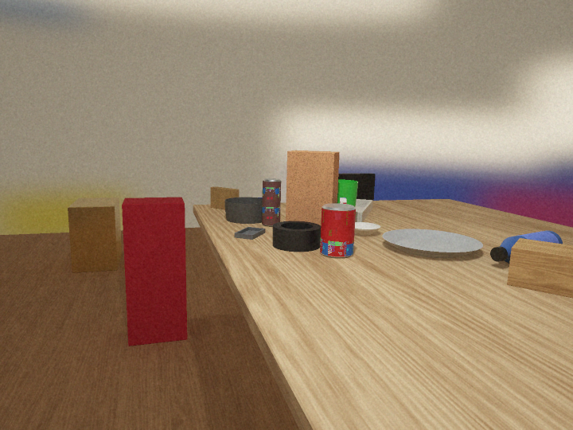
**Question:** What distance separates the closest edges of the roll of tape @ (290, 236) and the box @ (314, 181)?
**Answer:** approximately 0.023 meters

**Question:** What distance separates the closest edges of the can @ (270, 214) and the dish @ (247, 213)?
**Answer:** approximately 0.011 meters

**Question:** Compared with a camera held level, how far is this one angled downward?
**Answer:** approximately 11°

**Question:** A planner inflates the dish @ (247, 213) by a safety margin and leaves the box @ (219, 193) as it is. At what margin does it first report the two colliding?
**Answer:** approximately 0.081 meters

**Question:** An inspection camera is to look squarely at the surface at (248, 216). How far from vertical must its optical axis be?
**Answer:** approximately 84°

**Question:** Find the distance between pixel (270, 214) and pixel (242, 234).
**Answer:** approximately 0.160 meters

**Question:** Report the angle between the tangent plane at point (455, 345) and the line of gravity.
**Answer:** approximately 90°

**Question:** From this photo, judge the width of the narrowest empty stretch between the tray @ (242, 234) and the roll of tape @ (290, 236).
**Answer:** approximately 0.060 meters

